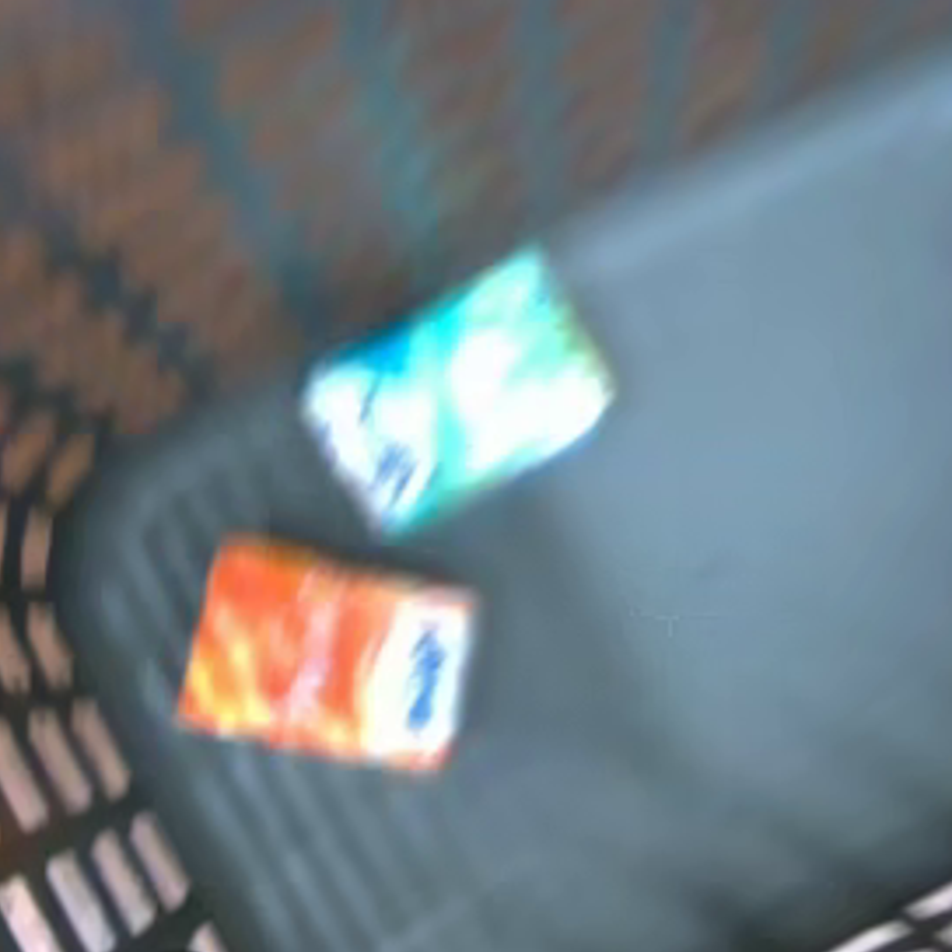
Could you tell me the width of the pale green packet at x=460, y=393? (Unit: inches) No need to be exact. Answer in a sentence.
From the image, the width of the pale green packet at x=460, y=393 is estimated at 2 inches.

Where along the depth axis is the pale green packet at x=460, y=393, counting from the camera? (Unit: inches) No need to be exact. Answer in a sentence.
Looking through the camera, the pale green packet at x=460, y=393 is about 13 inches away.

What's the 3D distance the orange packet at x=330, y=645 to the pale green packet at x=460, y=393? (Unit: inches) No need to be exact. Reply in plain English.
Straight-line distance, the orange packet at x=330, y=645 to the pale green packet at x=460, y=393: 3 inches.

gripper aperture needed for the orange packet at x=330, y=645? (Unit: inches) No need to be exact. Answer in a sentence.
The orange packet at x=330, y=645 is roughly 2 inches across.

